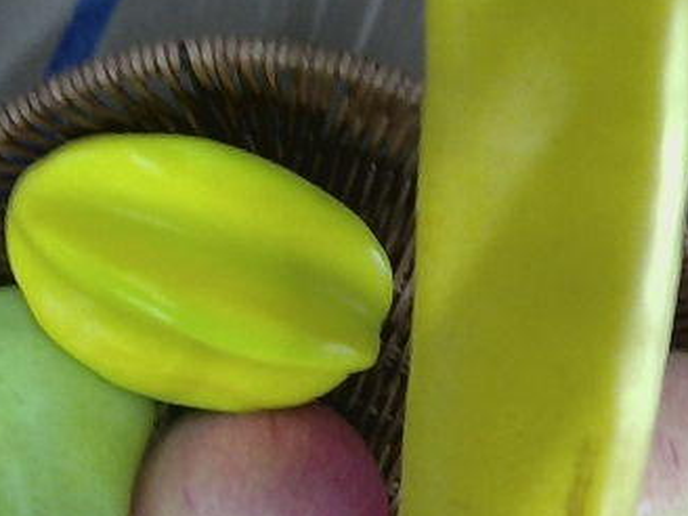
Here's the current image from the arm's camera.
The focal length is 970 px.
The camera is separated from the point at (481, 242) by 5.1 inches.
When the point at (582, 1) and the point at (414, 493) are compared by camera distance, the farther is the point at (414, 493).
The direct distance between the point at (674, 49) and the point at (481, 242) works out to 1.4 inches.
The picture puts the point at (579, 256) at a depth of 5.0 inches.
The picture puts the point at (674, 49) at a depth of 4.7 inches.
